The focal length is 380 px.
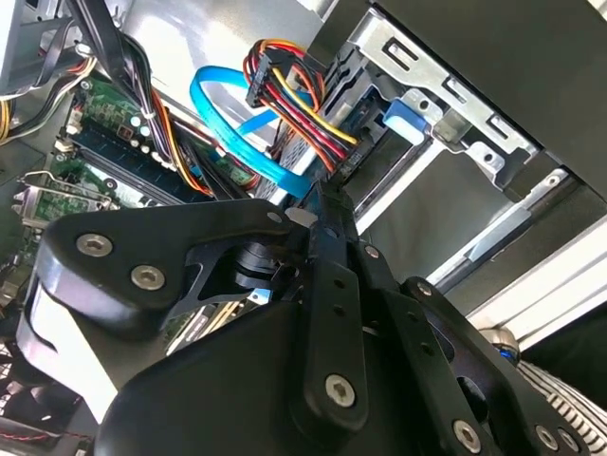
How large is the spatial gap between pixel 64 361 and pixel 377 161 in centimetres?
12.9

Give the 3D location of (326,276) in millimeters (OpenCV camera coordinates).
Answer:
(6, 13, 95)

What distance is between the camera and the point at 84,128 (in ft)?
0.949

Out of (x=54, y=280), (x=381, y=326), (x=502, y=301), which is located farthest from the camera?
(x=502, y=301)

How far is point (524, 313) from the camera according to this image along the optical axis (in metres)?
0.414

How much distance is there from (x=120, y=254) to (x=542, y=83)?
5.23 inches

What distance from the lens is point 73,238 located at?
0.074 metres

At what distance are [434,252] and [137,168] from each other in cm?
22.8

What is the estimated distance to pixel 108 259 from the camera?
2.89 inches

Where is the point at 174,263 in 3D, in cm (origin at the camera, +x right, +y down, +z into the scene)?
(-2.8, 0.8, 8.1)

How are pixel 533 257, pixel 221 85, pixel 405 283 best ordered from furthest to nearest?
pixel 221 85 > pixel 533 257 > pixel 405 283

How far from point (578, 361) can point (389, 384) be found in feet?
2.451

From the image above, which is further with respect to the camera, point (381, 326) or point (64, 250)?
point (381, 326)

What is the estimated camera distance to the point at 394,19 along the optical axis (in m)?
0.113

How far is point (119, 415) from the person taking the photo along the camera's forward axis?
54 mm

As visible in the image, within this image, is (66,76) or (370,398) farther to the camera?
(66,76)

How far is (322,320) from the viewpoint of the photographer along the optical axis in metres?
0.080

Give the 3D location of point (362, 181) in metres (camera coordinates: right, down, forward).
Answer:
(0.027, -0.019, 0.166)

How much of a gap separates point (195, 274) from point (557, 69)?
0.127 meters

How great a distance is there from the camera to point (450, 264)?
0.559ft

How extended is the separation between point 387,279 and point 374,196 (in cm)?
6.1

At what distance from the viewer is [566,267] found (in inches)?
14.78

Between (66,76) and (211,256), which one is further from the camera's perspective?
(66,76)
